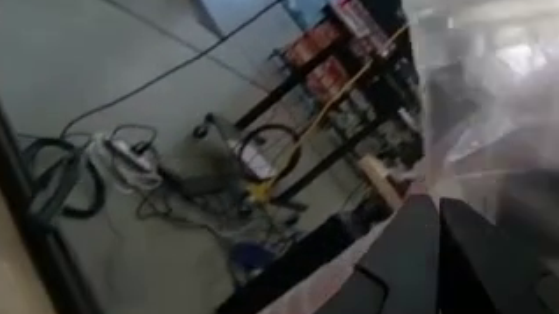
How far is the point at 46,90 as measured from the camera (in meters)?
2.19

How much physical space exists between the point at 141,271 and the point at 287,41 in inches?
136.43

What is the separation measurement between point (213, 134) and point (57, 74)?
3.071 feet

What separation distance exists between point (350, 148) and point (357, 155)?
0.242 feet

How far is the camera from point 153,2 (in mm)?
3934

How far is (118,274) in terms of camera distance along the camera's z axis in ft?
5.99

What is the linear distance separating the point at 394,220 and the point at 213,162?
2.85 meters

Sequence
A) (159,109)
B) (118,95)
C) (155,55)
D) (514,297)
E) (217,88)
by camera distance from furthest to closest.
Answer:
(217,88) → (155,55) → (159,109) → (118,95) → (514,297)

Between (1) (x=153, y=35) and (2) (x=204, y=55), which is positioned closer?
(1) (x=153, y=35)

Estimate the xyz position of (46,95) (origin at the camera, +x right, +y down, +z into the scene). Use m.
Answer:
(-0.812, -0.223, 2.167)

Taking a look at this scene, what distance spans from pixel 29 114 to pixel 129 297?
2.299 ft

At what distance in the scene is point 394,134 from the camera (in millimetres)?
2979

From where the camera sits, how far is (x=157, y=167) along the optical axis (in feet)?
7.88

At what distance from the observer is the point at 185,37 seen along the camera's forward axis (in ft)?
13.09

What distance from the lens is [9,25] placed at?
2.31 metres

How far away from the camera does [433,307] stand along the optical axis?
0.211 feet

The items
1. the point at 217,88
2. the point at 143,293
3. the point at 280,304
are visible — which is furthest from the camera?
the point at 217,88

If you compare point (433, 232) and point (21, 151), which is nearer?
point (433, 232)

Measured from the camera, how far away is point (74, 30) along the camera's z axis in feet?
8.91

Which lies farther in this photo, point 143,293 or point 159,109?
point 159,109

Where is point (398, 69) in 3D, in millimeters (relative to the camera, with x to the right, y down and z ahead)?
(553, -409, 2595)

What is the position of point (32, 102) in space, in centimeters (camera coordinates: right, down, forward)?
(-82.1, -18.9, 207.3)

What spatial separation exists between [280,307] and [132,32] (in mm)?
2604
